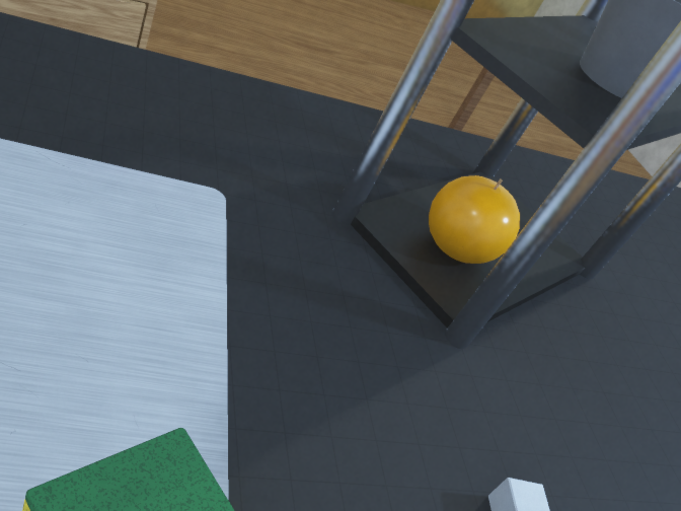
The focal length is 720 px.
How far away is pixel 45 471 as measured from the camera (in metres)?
0.380

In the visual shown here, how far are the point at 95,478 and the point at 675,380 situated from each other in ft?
1.745

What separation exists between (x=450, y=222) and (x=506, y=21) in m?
0.166

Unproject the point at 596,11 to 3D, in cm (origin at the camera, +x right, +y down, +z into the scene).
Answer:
(23.4, -22.4, 67.1)

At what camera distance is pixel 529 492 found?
472 mm

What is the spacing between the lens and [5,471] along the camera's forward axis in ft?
1.219

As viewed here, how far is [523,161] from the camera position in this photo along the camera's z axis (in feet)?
2.872

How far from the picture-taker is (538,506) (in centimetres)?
46.6

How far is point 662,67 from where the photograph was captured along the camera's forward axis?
428mm

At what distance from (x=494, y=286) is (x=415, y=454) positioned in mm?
139

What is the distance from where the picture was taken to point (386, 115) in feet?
1.893

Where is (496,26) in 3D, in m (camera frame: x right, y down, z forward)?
(0.119, -0.176, 0.559)

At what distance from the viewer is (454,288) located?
62.4cm

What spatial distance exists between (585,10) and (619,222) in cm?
20.0

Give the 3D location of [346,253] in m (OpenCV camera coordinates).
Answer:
(0.005, -0.001, 0.616)

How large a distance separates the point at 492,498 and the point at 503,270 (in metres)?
0.160

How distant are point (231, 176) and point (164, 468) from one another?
1.018 feet

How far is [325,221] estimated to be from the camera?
0.638m
